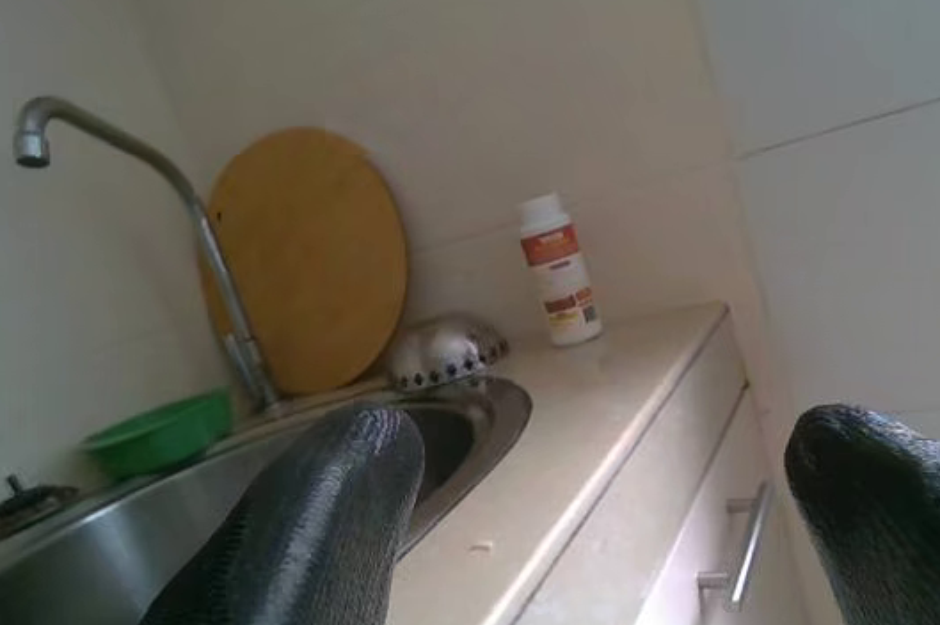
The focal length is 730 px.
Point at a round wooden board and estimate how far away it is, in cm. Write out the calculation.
Pixel: (306, 221)
Endpoints: (272, 135), (364, 370)
Span in the image = sqrt((364 - 272)**2 + (370 - 135)**2) = 252 px
True span ~ 28.0 cm
Depth = focal length * true span / span in the image = 730 * 28.0 / 252 = 81.1 cm
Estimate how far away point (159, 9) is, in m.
0.815
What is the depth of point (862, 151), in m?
0.556
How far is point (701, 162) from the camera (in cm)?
61.3
